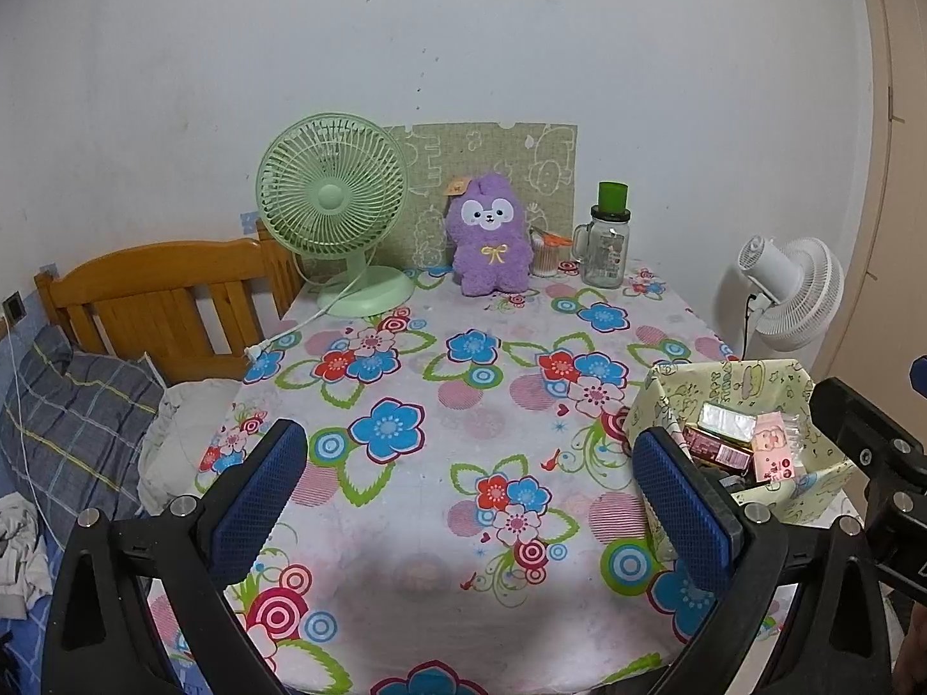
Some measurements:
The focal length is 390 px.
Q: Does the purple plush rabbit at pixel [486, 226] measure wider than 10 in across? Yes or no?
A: no
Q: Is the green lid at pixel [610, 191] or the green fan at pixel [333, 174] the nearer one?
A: green fan
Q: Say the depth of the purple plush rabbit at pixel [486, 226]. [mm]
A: 650
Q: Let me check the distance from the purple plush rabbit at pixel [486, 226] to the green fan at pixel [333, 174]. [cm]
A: 27.4
